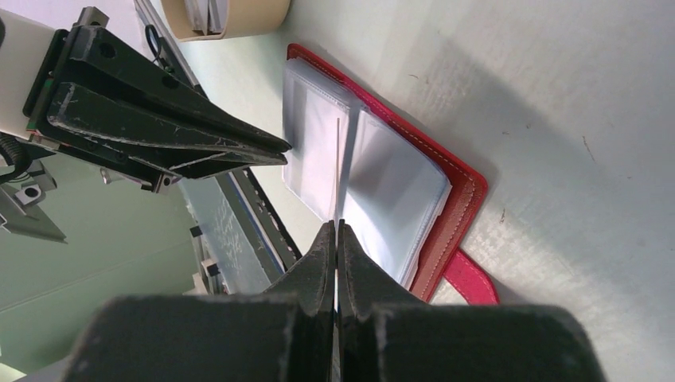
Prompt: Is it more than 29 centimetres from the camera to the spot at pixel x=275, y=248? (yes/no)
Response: yes

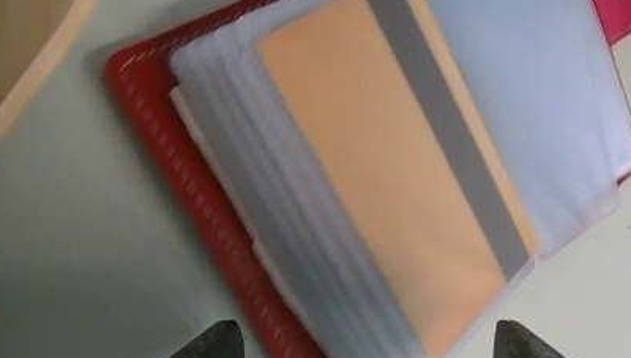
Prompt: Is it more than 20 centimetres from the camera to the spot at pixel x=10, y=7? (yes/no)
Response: no

